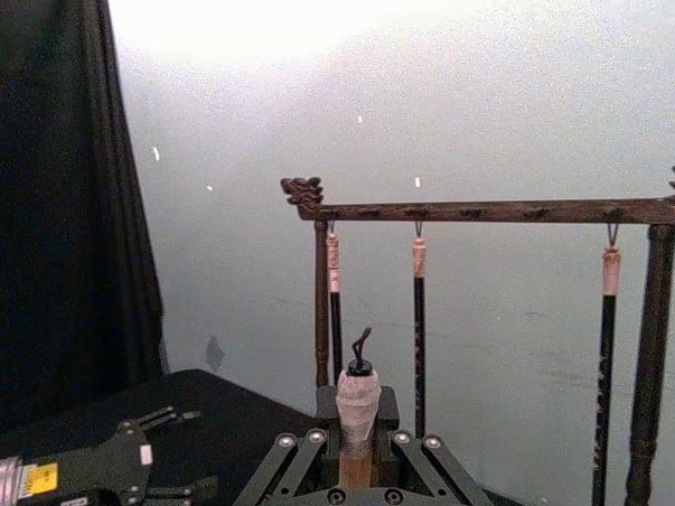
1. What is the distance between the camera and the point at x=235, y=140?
72.4 cm
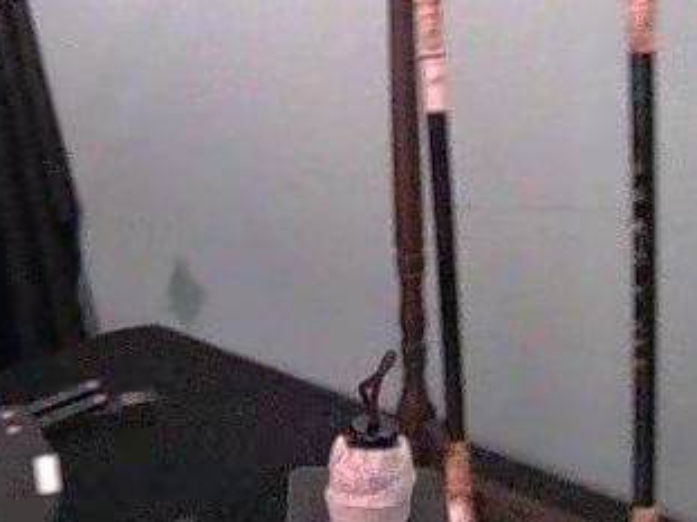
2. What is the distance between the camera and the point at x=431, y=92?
32.4 cm
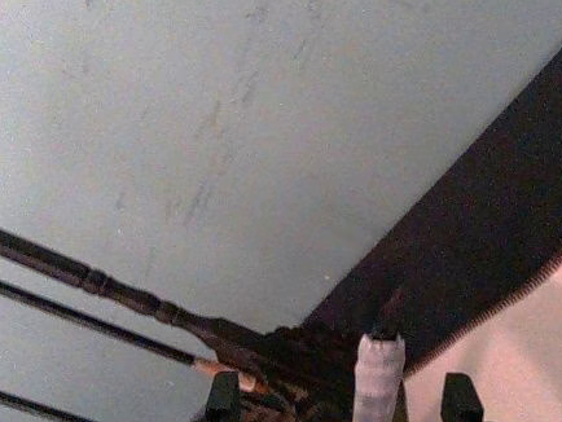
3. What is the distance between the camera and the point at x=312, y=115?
39.1 cm
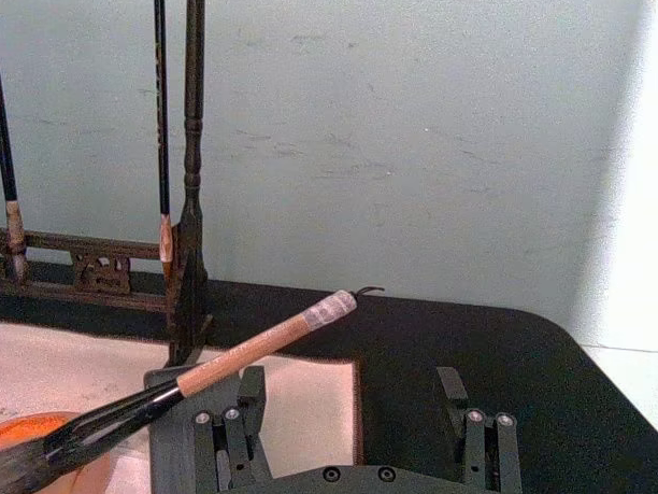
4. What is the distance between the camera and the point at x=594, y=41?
43.0 cm
